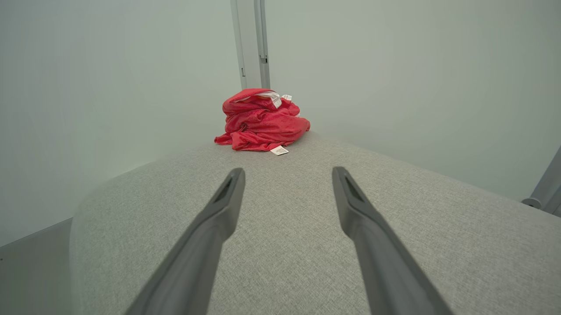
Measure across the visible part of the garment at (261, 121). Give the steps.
Physical size ≈ 12.4 cm
Endpoints: (261, 150), (263, 89)
Size in pixels = √((263 - 261)² + (150 - 89)²) = 61 px
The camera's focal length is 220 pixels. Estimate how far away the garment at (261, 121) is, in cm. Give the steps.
Depth = focal length × physical size / size in pixels = 220 × 12.4 / 61 = 44.7 cm
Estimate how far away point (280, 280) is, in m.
0.204
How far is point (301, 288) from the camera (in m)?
0.194
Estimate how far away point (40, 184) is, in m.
0.642
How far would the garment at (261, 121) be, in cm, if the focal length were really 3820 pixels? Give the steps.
Depth = focal length × physical size / size in pixels = 3820 × 12.4 / 61 = 776.5 cm
